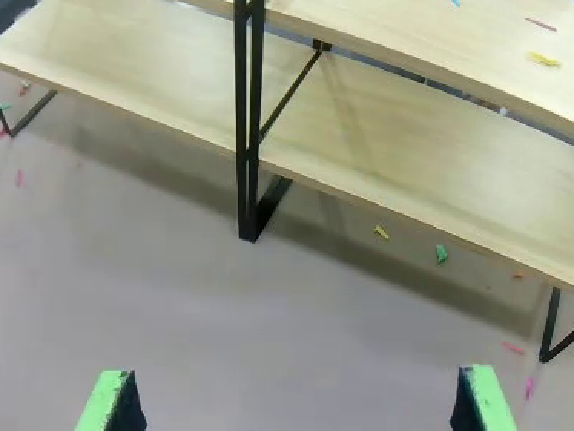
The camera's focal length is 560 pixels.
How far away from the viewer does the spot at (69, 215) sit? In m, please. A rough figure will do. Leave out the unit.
0.70

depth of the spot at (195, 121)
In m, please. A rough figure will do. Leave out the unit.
0.59

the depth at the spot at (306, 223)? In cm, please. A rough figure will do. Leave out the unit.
72

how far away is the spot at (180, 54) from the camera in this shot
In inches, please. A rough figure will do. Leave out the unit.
26

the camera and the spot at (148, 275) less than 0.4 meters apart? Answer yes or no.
No

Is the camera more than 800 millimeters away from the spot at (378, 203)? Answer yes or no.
No

